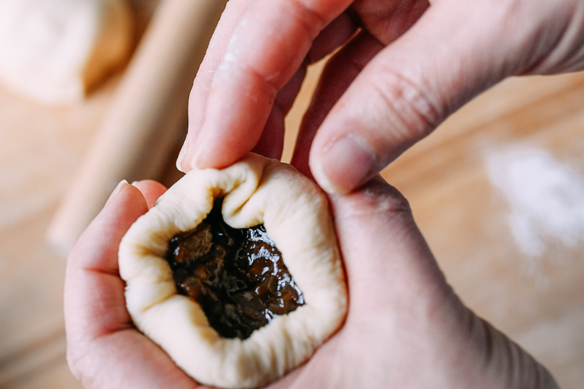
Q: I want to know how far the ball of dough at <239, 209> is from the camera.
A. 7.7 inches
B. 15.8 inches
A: A.
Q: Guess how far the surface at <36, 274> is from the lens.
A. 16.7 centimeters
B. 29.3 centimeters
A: B.
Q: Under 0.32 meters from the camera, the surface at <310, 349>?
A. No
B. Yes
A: B.
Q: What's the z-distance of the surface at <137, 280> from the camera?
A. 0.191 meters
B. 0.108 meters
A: A.
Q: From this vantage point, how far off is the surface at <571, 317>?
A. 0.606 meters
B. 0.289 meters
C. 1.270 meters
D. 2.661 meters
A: B.
